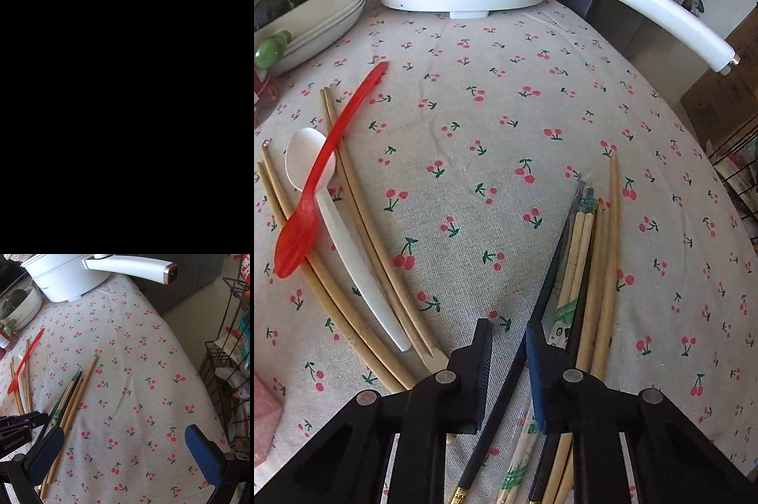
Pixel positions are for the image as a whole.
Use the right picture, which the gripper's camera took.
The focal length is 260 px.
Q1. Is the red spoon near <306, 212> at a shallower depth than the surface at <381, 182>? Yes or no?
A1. Yes

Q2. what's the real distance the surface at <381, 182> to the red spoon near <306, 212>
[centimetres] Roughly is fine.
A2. About 5 centimetres

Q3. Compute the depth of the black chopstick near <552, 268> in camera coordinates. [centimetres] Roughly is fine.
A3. About 14 centimetres

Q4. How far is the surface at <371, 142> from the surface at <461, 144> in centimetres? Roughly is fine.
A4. About 6 centimetres

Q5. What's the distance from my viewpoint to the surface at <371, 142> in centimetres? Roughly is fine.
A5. About 15 centimetres

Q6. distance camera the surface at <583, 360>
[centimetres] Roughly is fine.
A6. About 13 centimetres

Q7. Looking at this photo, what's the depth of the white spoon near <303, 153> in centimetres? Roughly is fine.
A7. About 12 centimetres

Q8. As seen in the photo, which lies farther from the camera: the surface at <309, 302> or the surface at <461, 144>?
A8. The surface at <461, 144>

